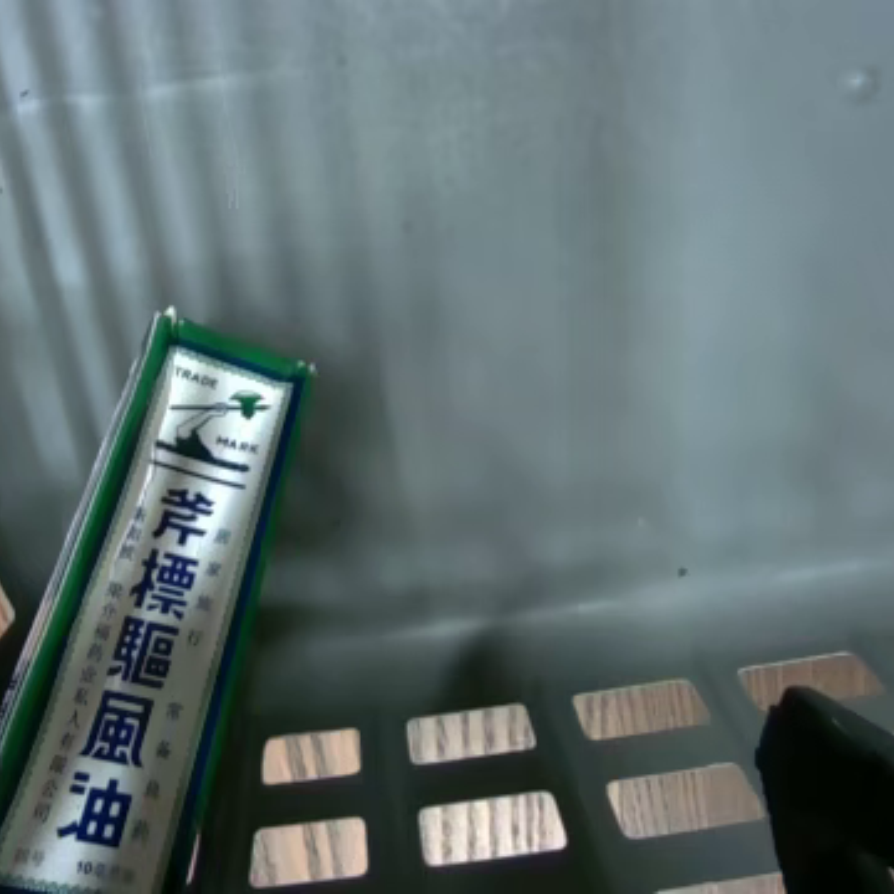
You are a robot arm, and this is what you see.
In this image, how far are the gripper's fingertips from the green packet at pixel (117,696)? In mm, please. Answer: 47 mm.
